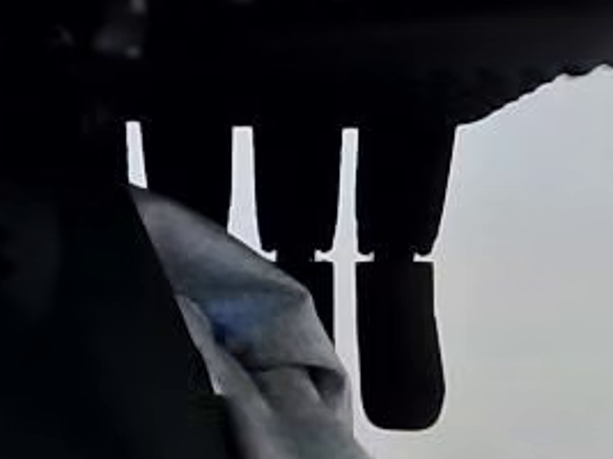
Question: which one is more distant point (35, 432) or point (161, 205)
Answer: point (161, 205)

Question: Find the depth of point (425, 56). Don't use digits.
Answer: three inches

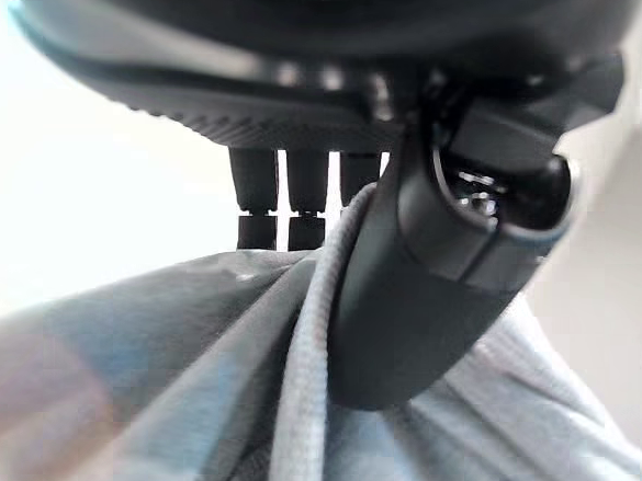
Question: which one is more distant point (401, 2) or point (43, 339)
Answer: point (43, 339)

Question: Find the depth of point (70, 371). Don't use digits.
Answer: three inches

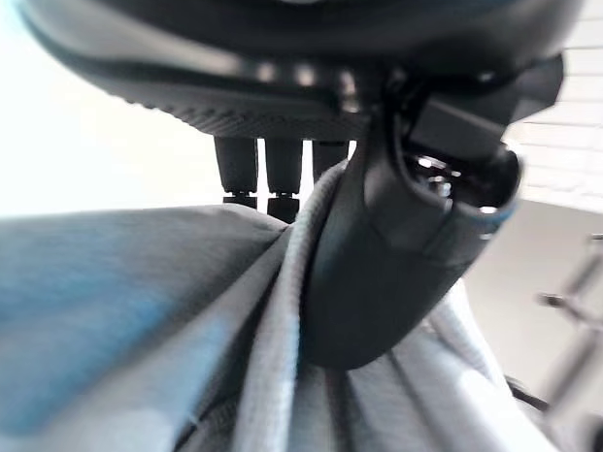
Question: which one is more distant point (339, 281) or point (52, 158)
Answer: point (52, 158)

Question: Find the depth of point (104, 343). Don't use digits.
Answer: three inches

